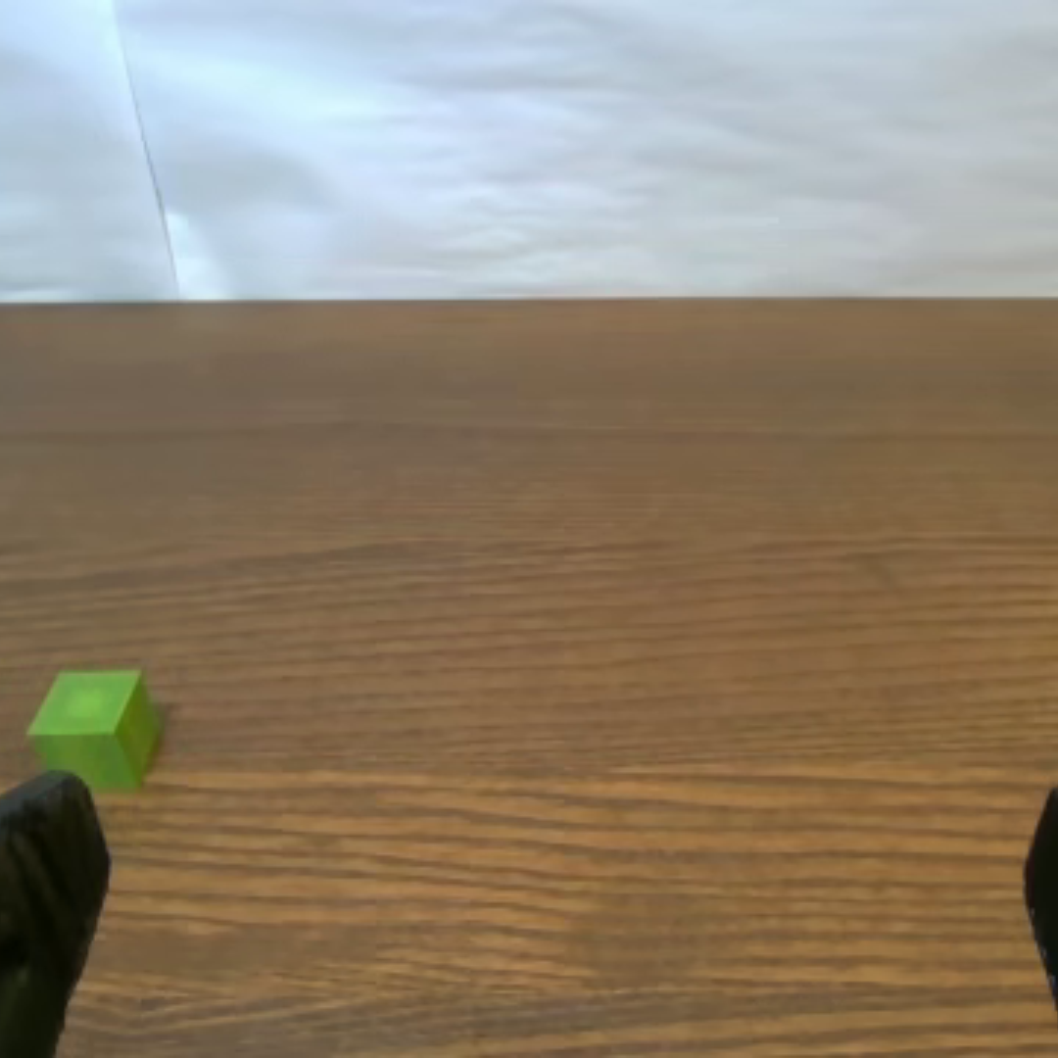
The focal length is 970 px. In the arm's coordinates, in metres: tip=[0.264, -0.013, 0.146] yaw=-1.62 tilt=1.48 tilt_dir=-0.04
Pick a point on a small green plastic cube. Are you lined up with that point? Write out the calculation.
Small green plastic cube: pixel (98, 718)
Where the gripper would land if lowered straight down: below the image
Gap right in the image ≈ -0.143 m
Gap up in the image ≈ 0.142 m
Image right, in the arm's axes = (cos(yaw), sin(yaw)) = (cos(-1.62), sin(-1.62)) = (-0.049, -0.999)
Image up, in the arm's axes = (-sin(yaw), cos(yaw)) = (0.999, -0.049)
Move = gap right * image right + gap up * image up = -0.143 * (-0.049, -0.999) + 0.142 * (0.999, -0.049) = (0.149, 0.136) m
New position = tip + move = (0.264, -0.013) + (0.149, 0.136) = (0.413, 0.123) m
Distance to move = sqrt(0.149^2 + 0.136^2) = 0.202 m
Lined up (within 0.02 m)? 0.202 >= 0.02, so no
